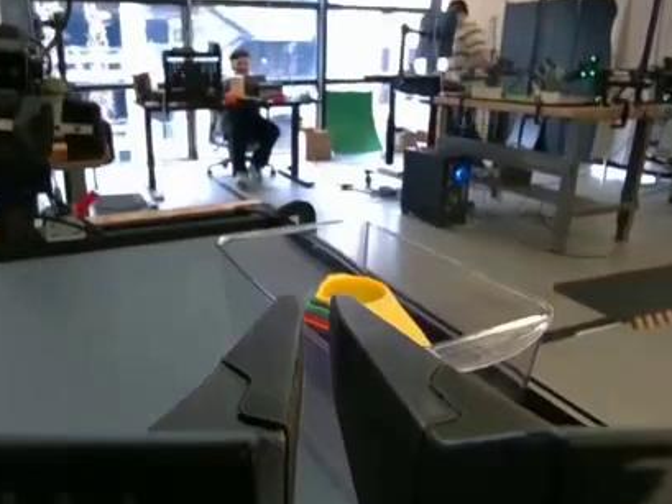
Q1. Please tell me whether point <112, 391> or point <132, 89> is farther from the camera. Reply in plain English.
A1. Probably point <132, 89>.

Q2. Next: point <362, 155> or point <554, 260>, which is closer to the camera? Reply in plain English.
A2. Point <554, 260> is in front.

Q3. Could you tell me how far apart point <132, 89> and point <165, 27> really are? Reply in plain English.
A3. I get 0.63 metres.

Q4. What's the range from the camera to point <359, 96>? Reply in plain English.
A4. Maybe 5.40 metres.

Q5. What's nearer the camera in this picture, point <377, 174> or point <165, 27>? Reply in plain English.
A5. That's point <165, 27>.

